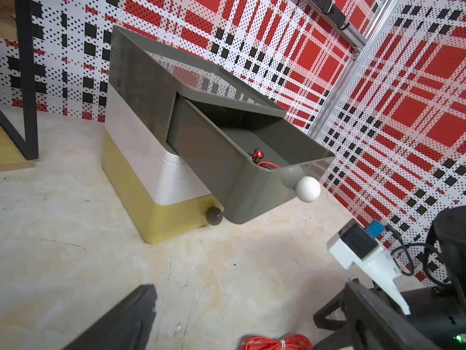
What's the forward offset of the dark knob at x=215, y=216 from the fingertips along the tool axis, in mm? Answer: 212 mm.
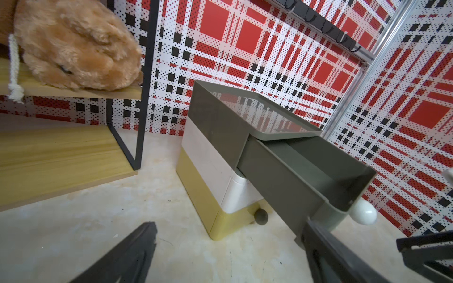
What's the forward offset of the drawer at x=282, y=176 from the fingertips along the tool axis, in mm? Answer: 81 mm.
